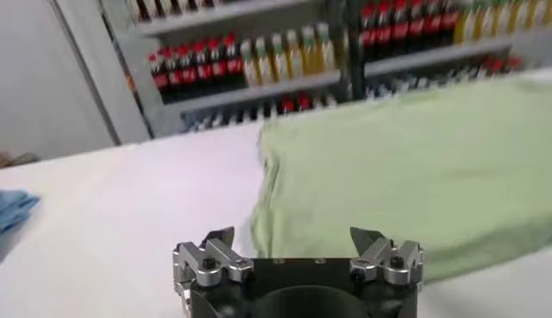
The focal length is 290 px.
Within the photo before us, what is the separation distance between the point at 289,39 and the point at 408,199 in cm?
107.7

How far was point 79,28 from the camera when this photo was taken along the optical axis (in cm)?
140.5

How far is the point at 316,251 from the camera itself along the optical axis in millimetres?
273

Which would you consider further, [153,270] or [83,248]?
[83,248]

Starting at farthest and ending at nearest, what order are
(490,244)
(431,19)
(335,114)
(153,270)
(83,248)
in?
(431,19)
(335,114)
(83,248)
(153,270)
(490,244)

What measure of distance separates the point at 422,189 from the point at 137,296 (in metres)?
0.31

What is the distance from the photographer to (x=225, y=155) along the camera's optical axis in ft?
1.59

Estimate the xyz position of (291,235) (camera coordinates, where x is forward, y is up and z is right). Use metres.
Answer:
(0.297, -0.075, 0.016)

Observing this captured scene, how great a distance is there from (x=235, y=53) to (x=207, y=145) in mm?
764

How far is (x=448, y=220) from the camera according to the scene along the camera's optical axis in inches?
10.46

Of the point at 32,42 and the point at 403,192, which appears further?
the point at 32,42

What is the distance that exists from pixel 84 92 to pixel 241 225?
5.419 ft

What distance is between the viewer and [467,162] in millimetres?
333

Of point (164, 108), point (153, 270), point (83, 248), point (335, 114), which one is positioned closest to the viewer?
point (153, 270)

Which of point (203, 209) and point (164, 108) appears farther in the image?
point (164, 108)

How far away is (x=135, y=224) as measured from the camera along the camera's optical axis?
1.236ft

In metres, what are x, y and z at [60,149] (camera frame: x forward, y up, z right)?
(1.675, 0.087, -1.280)

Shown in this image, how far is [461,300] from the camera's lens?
0.674 feet

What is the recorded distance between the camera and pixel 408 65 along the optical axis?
119.1 centimetres

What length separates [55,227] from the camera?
41.5 cm

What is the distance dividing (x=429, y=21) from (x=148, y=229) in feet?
4.21

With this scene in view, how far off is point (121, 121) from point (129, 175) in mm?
1330

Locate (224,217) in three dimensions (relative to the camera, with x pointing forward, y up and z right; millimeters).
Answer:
(348, -65, -63)
